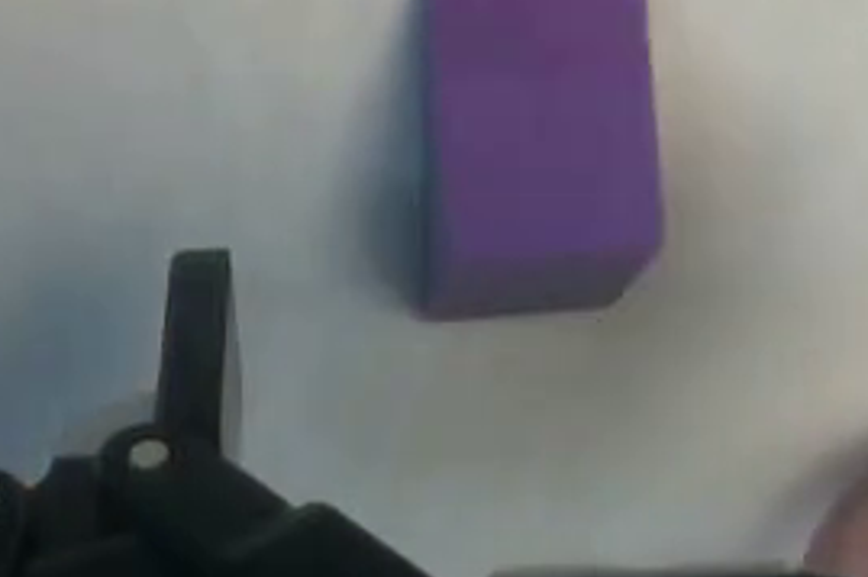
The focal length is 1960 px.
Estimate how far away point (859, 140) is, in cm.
28.0
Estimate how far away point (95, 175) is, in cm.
27.4
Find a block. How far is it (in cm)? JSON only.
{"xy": [534, 20], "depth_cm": 25.4}
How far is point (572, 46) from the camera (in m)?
0.25
